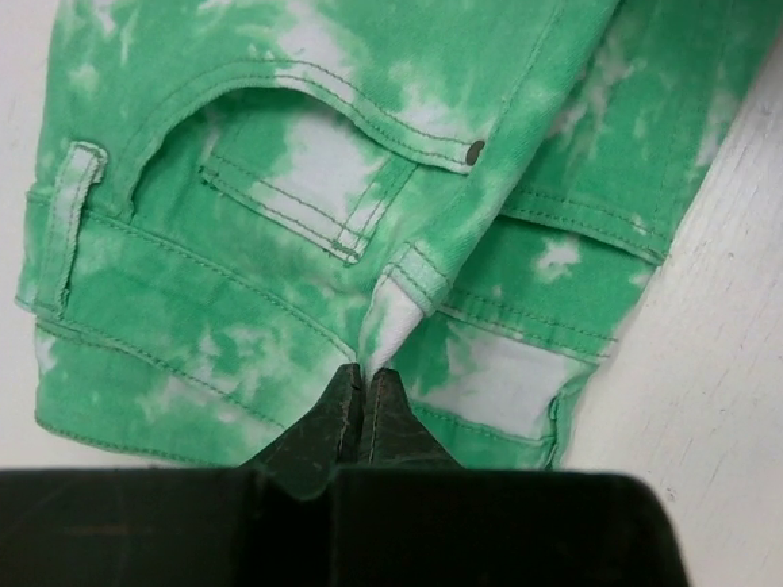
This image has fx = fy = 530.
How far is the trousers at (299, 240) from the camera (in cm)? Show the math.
Actual size ~ 22.8 cm
Edge pixels: (26, 240), (671, 240)
Size in pixels = 671 - 26 = 645 px
Distance from the camera = focal length * actual size / size in pixels = 530 * 22.8 / 645 = 18.7 cm
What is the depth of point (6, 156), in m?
0.219
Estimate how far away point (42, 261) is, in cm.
18.9
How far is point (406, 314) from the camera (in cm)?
14.4
